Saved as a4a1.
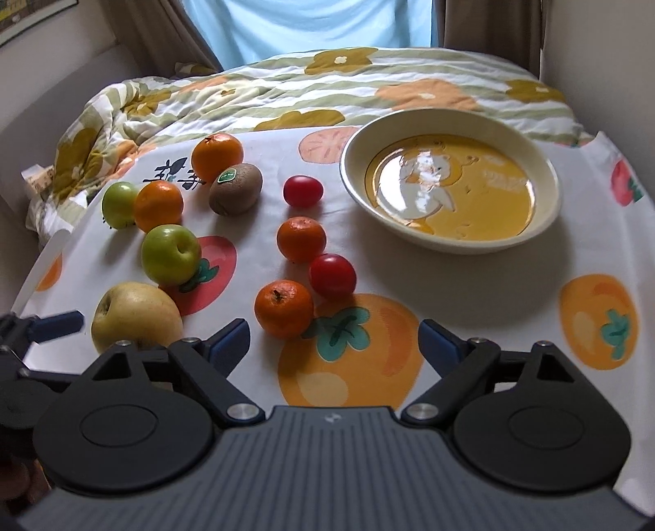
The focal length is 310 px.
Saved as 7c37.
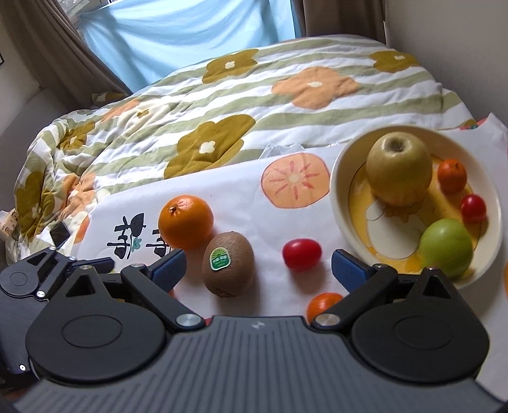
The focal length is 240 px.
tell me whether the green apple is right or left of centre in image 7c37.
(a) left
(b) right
b
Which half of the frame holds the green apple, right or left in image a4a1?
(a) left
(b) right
a
